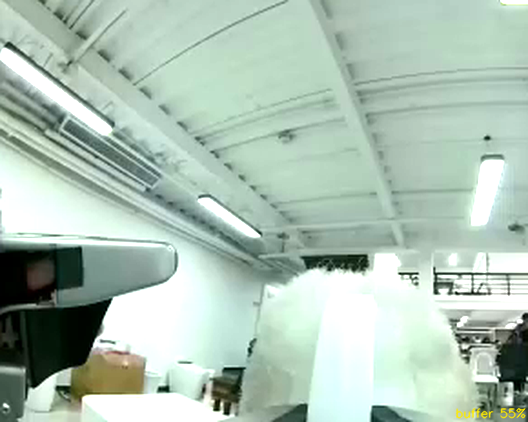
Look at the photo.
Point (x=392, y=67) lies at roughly 1.69 m from the camera.
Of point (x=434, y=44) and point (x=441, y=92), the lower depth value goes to point (x=434, y=44).
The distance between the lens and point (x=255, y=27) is 1.74 m.
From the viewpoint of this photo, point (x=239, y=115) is 2.53 m away.
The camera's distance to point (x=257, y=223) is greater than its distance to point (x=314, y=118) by 2.29 m.
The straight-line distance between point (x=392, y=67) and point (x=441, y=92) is 0.40 m.
